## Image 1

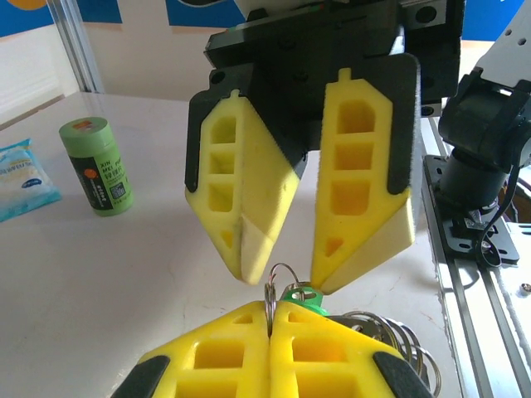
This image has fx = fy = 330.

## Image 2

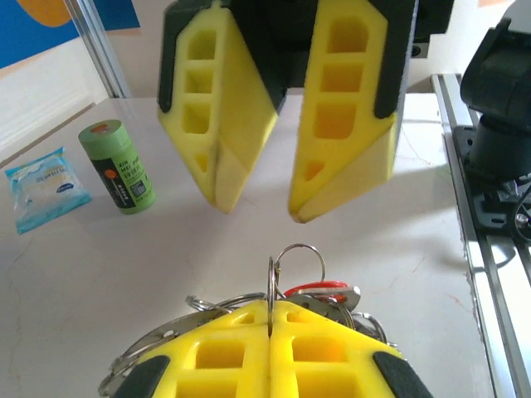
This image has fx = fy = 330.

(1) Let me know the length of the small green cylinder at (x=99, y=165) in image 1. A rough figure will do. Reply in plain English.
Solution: The longest visible dimension of the small green cylinder at (x=99, y=165) in image 1 is 12 centimetres.
